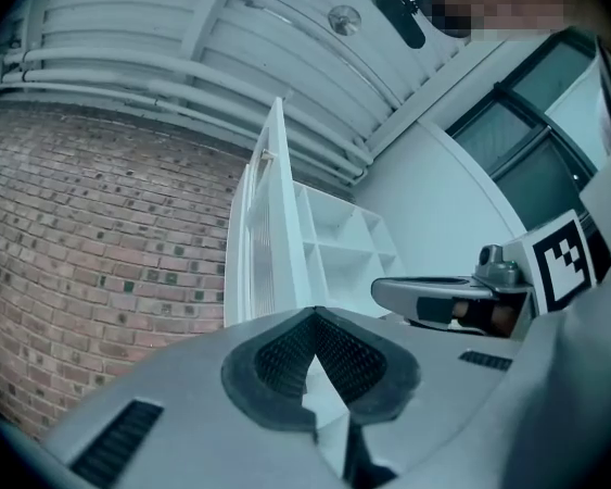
Estimate depth: the door at pixel <277, 225>. 19.0 centimeters
Which is further off, the point at <225, 272> or the point at <438, 130>? the point at <438, 130>
In three-dimensional space, how far apart are the point at <459, 246> and the door at pixel <277, 225>? 130.9 centimeters
What's the camera's distance to the point at <445, 215>? 97.8 centimeters
